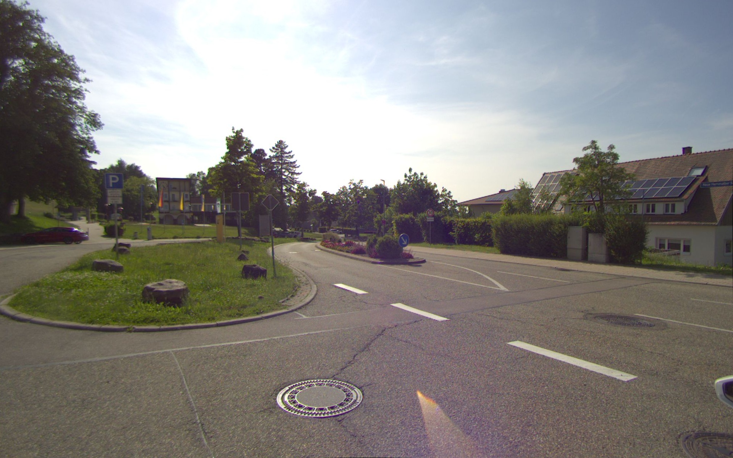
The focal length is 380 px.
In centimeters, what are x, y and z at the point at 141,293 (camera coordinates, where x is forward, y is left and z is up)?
(658, 398, -104)

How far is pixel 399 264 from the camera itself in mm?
15293

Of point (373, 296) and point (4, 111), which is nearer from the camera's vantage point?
point (373, 296)

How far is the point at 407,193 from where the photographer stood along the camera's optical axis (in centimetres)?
4411

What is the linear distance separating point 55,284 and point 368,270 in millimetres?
8400

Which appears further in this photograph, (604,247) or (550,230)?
(550,230)

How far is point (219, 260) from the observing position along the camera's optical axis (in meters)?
13.3

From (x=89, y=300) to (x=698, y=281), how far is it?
15.3m

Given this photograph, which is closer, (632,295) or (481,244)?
(632,295)

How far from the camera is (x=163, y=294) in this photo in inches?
258

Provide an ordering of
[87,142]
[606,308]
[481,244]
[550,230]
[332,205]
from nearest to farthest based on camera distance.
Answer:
[606,308]
[550,230]
[481,244]
[87,142]
[332,205]

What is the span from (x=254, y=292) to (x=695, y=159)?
1710 inches

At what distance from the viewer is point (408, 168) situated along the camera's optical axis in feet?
152

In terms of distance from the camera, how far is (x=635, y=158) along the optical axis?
40.7m

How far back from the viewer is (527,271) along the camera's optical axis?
13373 mm

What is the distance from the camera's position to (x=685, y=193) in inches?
1313

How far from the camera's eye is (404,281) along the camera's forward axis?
10.5m

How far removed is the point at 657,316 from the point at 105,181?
15.1m

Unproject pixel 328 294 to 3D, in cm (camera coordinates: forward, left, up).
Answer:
(849, 91, -136)

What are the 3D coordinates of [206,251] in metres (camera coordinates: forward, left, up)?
(16.47, 7.13, -0.82)

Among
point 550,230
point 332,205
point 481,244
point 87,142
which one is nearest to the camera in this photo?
point 550,230

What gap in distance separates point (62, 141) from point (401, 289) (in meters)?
40.4

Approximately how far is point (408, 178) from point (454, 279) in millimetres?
35794
